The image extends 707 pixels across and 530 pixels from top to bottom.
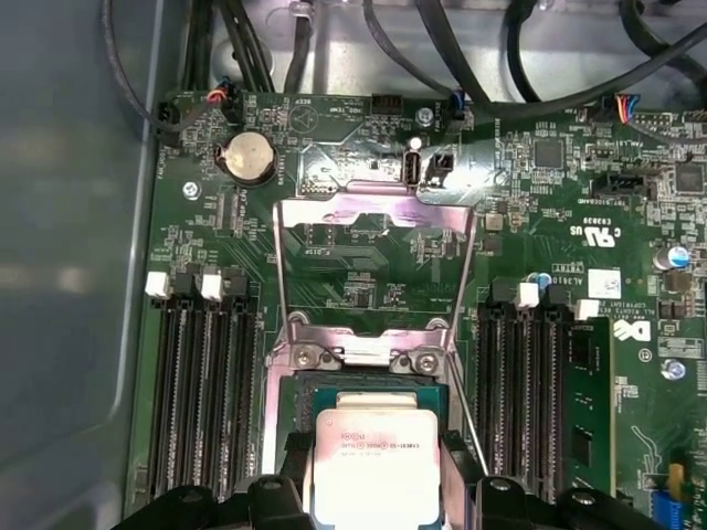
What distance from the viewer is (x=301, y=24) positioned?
20.3cm

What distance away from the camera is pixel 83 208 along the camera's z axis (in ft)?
0.459

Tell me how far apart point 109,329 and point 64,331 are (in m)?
0.025

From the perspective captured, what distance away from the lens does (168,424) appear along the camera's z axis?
168mm

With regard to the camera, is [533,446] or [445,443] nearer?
[445,443]

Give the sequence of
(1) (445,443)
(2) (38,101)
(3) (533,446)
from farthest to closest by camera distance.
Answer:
(3) (533,446), (1) (445,443), (2) (38,101)

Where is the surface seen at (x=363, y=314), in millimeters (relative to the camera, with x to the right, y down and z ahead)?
(5, 18, 174)

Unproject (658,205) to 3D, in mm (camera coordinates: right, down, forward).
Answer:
(126, -26, 177)

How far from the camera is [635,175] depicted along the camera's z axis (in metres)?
0.175

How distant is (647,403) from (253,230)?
0.557 ft

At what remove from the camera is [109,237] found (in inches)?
6.12

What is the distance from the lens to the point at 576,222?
17.7cm

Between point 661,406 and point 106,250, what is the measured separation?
21.6 centimetres

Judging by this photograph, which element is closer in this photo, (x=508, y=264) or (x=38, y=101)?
(x=38, y=101)

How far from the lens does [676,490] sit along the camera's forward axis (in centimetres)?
15.8

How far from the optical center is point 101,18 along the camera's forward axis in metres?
0.143

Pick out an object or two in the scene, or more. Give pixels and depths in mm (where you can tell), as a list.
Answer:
- cpu (376, 468): 149 mm
- cover (376, 207)

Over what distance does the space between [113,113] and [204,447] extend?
5.04 inches
